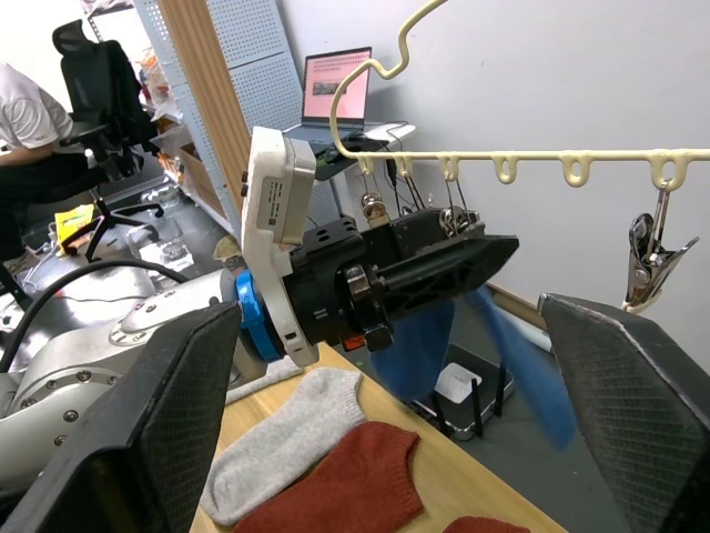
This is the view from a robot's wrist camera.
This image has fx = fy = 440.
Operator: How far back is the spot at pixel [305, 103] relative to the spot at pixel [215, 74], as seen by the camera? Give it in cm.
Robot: 107 cm
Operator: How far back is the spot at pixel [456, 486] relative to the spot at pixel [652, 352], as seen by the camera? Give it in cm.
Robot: 26 cm
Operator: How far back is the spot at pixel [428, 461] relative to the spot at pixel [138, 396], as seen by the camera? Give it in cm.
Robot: 29 cm
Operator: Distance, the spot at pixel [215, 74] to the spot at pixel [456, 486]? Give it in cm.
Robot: 42 cm
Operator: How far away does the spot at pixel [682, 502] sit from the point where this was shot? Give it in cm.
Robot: 6 cm
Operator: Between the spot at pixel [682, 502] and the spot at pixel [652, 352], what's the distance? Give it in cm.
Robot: 2 cm
